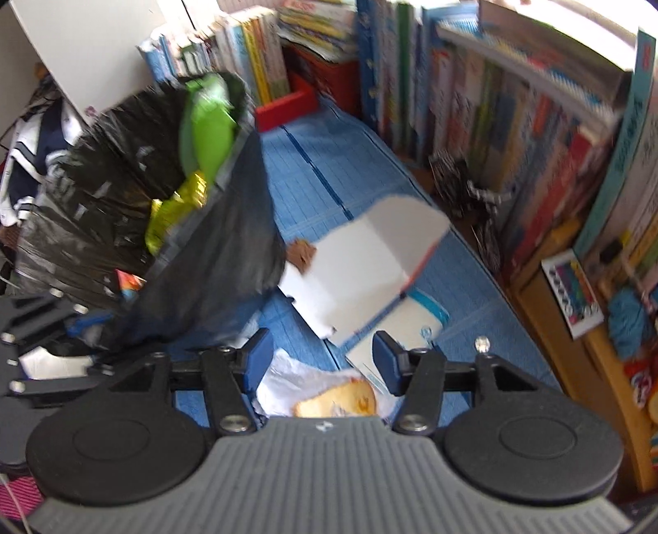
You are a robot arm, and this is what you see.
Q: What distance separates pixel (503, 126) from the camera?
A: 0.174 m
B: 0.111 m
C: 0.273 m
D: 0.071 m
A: C
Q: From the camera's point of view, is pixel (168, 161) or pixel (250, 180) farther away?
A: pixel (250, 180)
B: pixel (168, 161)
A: B
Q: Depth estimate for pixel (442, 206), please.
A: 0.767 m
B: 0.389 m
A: B
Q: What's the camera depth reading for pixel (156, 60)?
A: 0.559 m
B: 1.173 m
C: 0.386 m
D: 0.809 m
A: C
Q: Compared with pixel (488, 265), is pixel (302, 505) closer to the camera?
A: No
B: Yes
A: B
